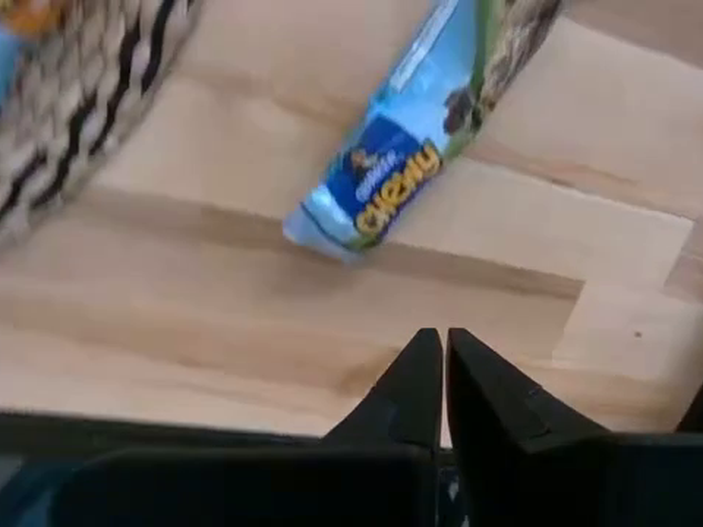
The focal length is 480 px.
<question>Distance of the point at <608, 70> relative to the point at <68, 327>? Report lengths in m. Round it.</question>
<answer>0.22</answer>
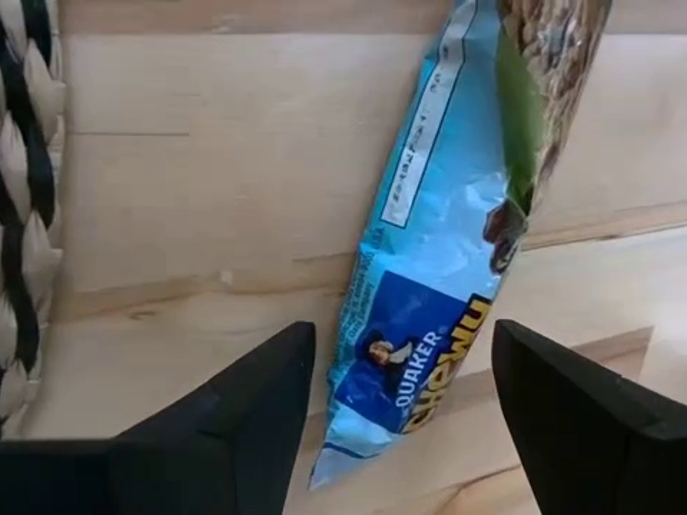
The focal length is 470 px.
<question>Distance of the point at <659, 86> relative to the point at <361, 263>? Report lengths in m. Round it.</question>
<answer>0.09</answer>
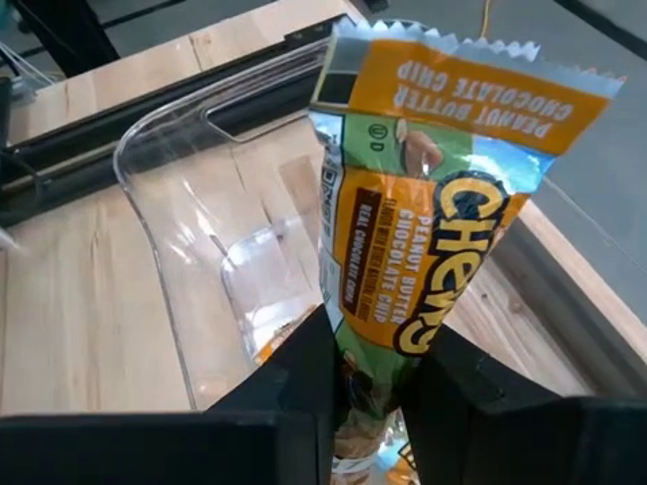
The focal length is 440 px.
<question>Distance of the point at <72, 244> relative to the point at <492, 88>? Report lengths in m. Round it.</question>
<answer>0.35</answer>
